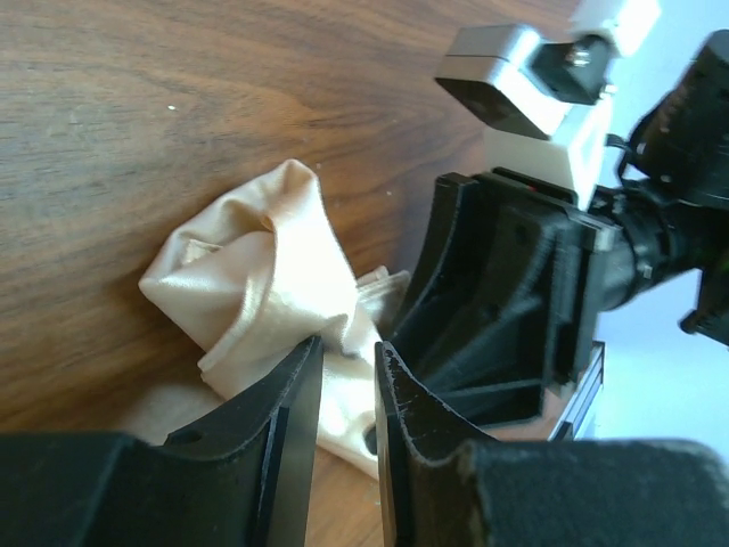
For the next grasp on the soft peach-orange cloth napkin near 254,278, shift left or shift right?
Hmm, left.
